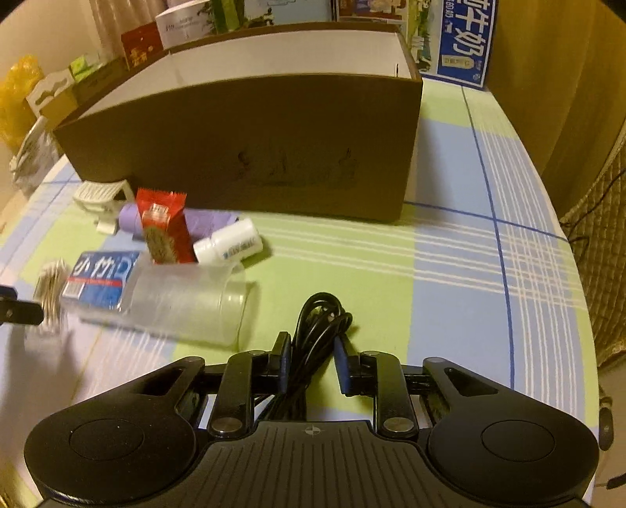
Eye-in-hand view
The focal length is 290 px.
Less than 0.31 m between the lens and the surface at column 176, row 198?
a: Yes b: No
a
The surface at column 248, row 317 from the surface at column 294, row 96, distance?
a: 0.277 m b: 0.142 m
b
Which is closer to the camera if you compare the surface at column 296, row 410 and the surface at column 400, row 374?
a: the surface at column 296, row 410 b: the surface at column 400, row 374
b
What's the depth of the surface at column 70, row 250 in this frame?
a: 0.116 m b: 0.243 m
b
Depth of the surface at column 325, row 88 from the viewer?
a: 0.077 m b: 0.142 m
b
